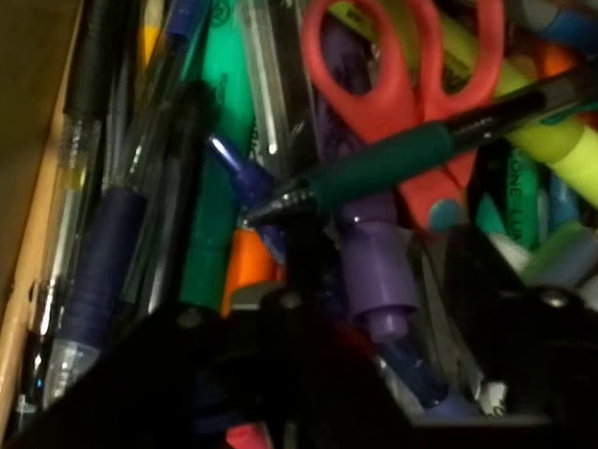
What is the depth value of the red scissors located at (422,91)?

17 cm.

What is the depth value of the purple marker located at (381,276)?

18 cm.

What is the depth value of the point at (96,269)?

16 cm.

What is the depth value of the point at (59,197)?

18 cm.

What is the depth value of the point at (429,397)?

18 cm.

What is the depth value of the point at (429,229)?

19 cm.

